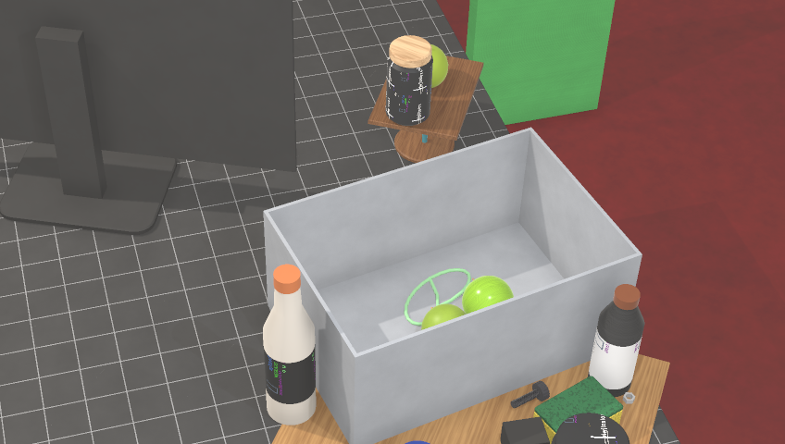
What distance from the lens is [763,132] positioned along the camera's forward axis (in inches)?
140.27

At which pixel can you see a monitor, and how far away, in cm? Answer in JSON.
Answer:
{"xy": [139, 101], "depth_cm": 186.6}

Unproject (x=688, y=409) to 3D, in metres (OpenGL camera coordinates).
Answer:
(0.610, -0.387, -2.911)

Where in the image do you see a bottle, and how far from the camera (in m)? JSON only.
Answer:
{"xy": [617, 341], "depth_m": 1.673}

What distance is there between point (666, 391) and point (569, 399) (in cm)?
130.9

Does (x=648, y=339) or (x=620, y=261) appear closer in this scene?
(x=620, y=261)

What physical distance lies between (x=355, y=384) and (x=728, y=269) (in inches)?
71.30

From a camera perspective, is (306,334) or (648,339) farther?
(648,339)

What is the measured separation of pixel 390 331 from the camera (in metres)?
1.807

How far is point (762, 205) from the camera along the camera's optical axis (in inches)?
132.51

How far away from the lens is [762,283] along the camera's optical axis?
125.14 inches

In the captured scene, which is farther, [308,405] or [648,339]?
[648,339]

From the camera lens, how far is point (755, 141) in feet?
11.601

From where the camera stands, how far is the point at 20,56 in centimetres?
184.2

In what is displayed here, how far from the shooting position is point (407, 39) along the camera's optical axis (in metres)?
1.902

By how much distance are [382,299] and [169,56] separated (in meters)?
0.417

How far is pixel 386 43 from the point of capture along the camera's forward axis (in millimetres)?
2259

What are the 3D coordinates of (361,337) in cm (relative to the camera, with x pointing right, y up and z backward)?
(-4.0, -14.7, -179.9)

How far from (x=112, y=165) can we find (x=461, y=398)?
646mm
